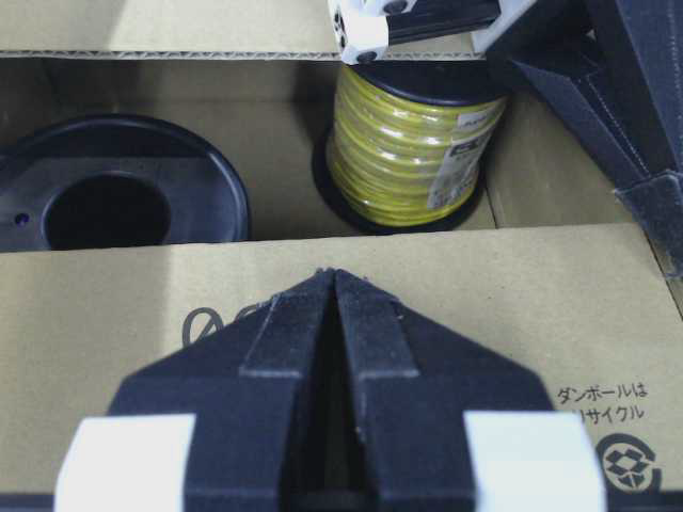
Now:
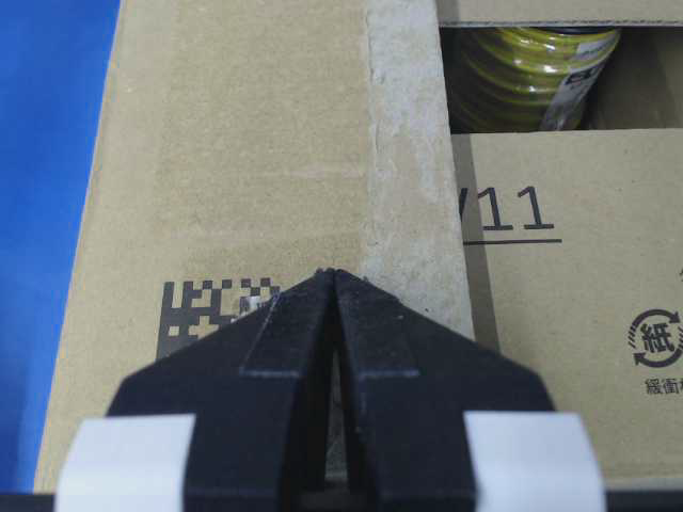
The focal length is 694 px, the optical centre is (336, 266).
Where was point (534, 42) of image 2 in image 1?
[411, 113]
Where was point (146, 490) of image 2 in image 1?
on the gripper
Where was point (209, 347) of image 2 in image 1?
on the gripper
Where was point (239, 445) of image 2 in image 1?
on the gripper
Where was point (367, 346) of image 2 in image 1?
on the gripper
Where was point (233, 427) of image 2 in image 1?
on the gripper
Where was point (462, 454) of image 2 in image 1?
on the gripper
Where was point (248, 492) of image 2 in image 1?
on the gripper
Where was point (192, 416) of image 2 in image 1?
on the gripper
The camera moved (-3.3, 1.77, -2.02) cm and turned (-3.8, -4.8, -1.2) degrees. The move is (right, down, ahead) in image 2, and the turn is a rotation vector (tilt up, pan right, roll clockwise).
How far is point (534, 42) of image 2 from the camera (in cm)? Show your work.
Same point in image 1: (411, 113)
Lens distortion: small
Corrected for the turn = (411, 113) rotated by (3.8, 4.8, 1.2) degrees = (476, 64)
Shift in x = 476 - 534 = -58 px
Pixels from centre = 476 - 336 = 140 px
Depth = (focal length * move right - pixels from centre * move ahead) / shift = (694 * (-3.3) - 140 * (-2.02)) / (-58) = (-2290.2 - (-282.8)) / (-58) = -2007.4 / (-58) = 34.6 cm
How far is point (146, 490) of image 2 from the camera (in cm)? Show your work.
Same point in image 1: it moves with the camera, so can't triangulate
Depth by eye ~ 7.8 cm
